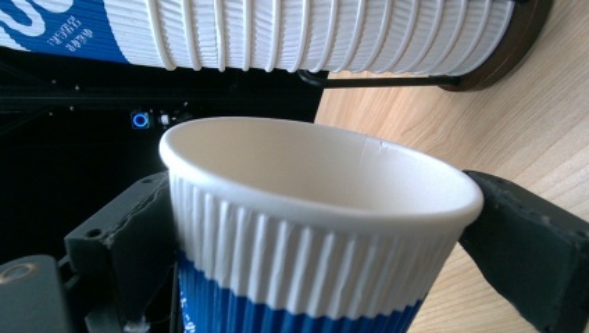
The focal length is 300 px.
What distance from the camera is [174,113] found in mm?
1360

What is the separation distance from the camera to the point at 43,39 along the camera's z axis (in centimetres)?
15.6

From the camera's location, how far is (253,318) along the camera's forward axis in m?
0.06

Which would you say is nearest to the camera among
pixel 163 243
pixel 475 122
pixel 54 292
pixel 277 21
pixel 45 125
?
pixel 54 292

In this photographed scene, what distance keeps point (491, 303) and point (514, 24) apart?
0.19 metres

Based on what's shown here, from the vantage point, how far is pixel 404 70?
7.97 inches

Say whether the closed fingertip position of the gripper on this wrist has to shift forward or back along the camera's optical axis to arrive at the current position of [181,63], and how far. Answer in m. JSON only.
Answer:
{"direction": "forward", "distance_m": 0.065}

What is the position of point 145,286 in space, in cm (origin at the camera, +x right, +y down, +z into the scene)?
(-3.3, 2.6, 6.6)

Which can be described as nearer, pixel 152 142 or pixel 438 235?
pixel 438 235

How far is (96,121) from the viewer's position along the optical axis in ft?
4.21

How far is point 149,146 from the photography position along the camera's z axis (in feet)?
4.43

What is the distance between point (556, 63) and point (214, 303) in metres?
0.21

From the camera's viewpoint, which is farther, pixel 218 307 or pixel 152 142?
pixel 152 142

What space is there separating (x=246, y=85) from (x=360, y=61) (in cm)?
130.9

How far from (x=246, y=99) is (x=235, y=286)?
1.40 m

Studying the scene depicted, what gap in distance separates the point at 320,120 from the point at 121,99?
3.382 ft

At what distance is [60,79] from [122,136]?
0.32 m

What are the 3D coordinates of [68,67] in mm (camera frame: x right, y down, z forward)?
(-910, -401, 1212)

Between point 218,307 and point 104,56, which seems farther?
point 104,56

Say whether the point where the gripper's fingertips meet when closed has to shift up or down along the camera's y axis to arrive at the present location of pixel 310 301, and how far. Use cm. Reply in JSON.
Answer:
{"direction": "down", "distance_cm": 1.8}

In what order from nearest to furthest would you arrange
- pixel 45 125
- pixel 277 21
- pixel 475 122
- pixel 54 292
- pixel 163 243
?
1. pixel 54 292
2. pixel 163 243
3. pixel 277 21
4. pixel 475 122
5. pixel 45 125

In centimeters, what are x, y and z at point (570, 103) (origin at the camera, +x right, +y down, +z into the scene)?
(14.7, -3.3, 16.0)

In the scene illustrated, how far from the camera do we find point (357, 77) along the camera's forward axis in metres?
0.43

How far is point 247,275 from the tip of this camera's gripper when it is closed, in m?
0.06

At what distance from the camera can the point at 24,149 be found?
1.20 metres

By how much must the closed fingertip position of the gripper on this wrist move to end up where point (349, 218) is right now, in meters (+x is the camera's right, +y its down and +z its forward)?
(-0.001, 0.001, -0.069)

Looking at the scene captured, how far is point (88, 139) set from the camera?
4.195 feet
